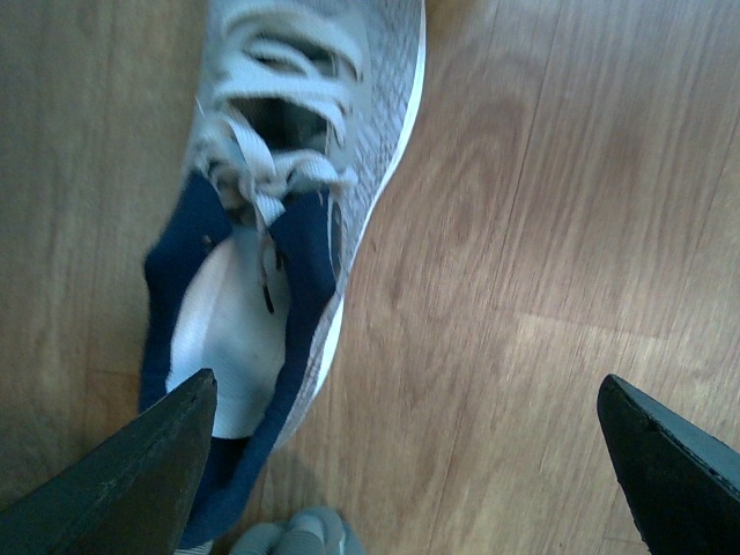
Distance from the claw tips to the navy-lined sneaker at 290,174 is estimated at 7.5 cm.
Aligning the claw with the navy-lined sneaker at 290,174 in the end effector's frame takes 3.2 cm left and 2.8 cm up.
